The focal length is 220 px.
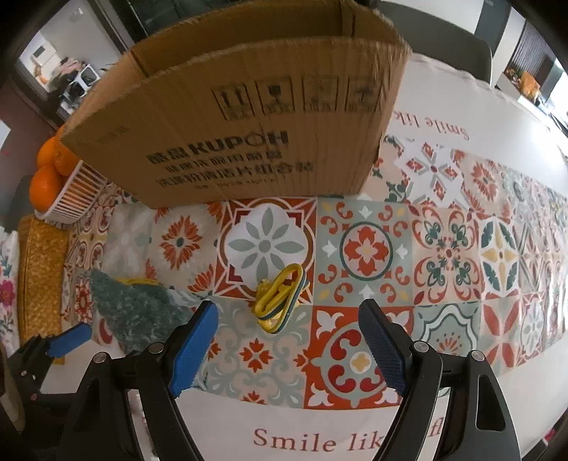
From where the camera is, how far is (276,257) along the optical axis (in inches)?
7.63

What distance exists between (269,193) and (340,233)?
0.239 ft

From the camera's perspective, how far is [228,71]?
0.233 feet

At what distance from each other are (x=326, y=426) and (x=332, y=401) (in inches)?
1.14

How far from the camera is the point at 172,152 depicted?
0.12m

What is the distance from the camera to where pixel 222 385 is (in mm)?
168

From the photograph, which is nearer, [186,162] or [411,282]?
[186,162]

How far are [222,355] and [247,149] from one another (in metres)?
0.17

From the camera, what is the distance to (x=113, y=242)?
223mm

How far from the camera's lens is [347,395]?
15.5 cm

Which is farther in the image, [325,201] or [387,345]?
[325,201]

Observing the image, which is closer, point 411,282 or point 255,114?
point 255,114

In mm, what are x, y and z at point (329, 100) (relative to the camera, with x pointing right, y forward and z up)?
(21, 90, 71)

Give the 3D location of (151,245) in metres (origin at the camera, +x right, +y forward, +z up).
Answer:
(-0.154, 0.213, -0.001)

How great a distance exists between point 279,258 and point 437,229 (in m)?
0.16

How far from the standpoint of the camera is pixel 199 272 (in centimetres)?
19.8

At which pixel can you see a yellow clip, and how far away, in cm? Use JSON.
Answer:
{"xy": [279, 298], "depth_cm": 16.6}

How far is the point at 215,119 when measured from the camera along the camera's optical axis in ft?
0.33
